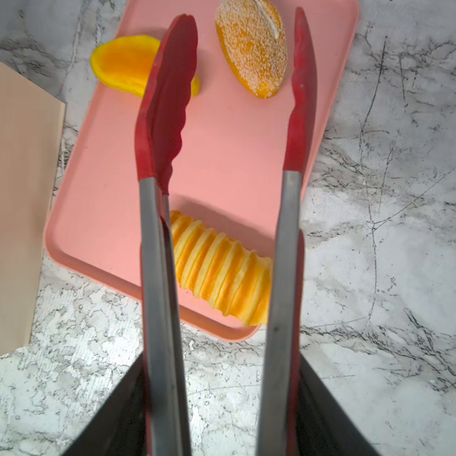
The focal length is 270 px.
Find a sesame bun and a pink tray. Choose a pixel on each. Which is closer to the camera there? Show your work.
Sesame bun: at (252, 50), depth ≈ 26.3 cm
Pink tray: at (223, 156), depth ≈ 30.5 cm
Depths: 26.3 < 30.5
Closer to the camera: sesame bun
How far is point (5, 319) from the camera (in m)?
0.285
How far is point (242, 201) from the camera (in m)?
0.297
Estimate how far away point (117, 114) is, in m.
0.329
